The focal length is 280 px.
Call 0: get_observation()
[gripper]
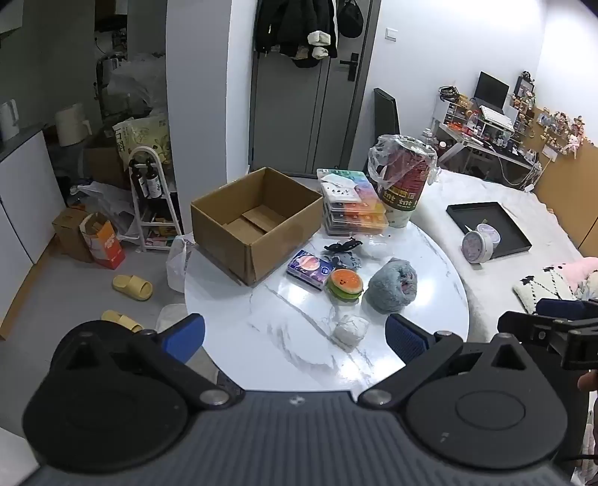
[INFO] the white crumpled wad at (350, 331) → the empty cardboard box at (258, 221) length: 30.7 cm.
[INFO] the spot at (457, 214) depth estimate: 119.3 cm.
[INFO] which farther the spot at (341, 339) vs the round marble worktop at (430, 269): The round marble worktop at (430, 269).
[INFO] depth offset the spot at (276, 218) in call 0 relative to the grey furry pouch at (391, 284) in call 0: 17.4 cm.
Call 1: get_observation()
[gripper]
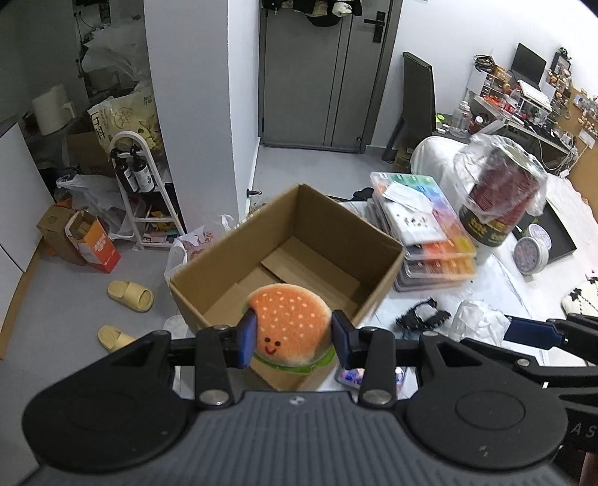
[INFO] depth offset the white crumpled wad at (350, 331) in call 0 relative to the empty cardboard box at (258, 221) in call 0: -19.2 cm.
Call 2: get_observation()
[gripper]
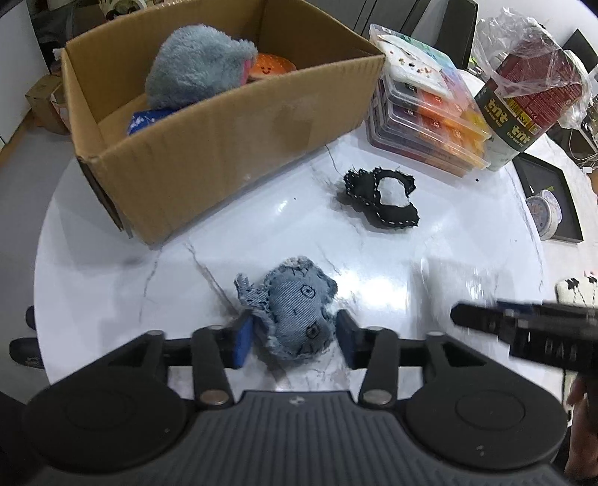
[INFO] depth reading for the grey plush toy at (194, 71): 14.7 cm.
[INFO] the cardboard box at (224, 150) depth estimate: 13.6 cm.
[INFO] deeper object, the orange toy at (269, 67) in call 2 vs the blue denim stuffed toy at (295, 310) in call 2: The orange toy.
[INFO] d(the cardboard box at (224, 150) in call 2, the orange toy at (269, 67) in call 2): 12.8 cm.
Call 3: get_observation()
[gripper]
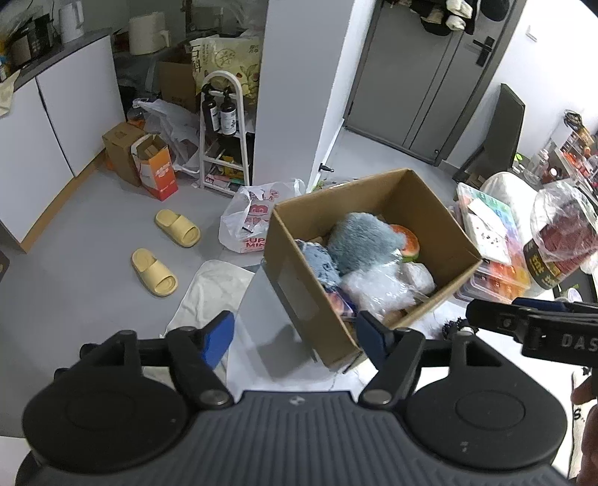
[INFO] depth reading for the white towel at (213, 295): 99.6 cm.
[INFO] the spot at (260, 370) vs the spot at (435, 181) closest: The spot at (260, 370).
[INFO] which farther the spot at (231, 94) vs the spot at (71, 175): The spot at (71, 175).
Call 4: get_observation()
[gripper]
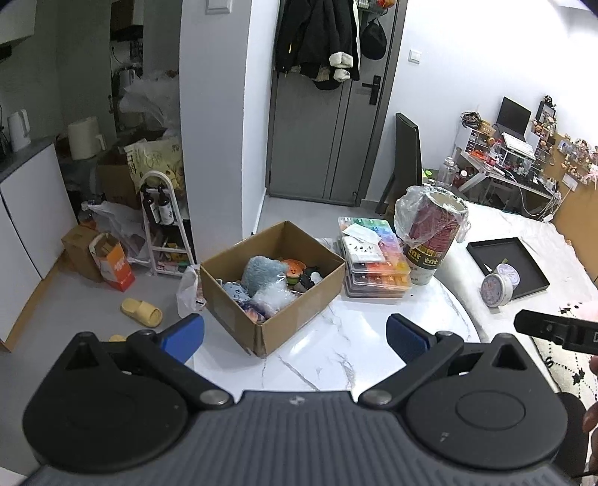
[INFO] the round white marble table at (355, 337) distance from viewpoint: 47.2 cm.
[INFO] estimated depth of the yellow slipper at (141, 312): 114.0 cm.
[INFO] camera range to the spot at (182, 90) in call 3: 119.0 cm.
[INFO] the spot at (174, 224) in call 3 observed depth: 108.6 cm.
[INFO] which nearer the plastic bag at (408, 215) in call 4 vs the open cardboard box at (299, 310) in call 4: The open cardboard box.
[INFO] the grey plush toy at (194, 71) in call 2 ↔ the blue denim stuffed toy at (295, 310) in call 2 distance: 16.4 cm.
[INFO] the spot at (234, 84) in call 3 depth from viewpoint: 80.1 cm.
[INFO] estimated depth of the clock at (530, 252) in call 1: 69.9 cm.
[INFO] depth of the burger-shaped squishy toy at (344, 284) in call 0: 45.2 cm.
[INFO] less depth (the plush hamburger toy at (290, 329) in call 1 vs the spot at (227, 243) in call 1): The plush hamburger toy at (290, 329) in call 1.
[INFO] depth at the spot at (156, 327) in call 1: 98.2 cm.
